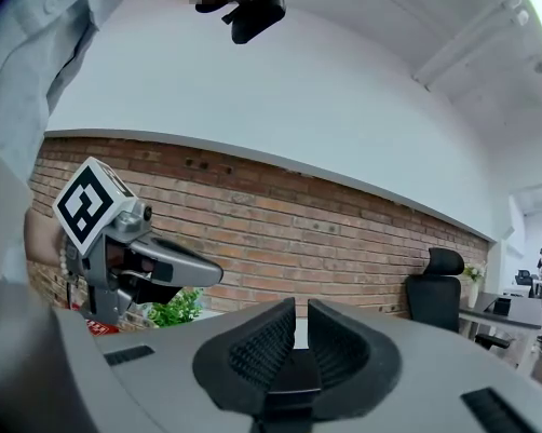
Who's farther from the camera here, point (349, 166) or point (395, 237)?
=> Point (395, 237).
What's the depth to point (321, 81)?
=> About 778 millimetres.
Camera-to-point (296, 237) range?
=> About 762 millimetres.
Distance of point (271, 70) from the lens?
=> About 743 millimetres.
What is the depth value of point (336, 119)?
=> About 738 millimetres.
What is the depth value of point (414, 163)?
=> About 775 millimetres.
Between point (321, 81) and point (414, 163), what's the distance?
=> About 790 millimetres.
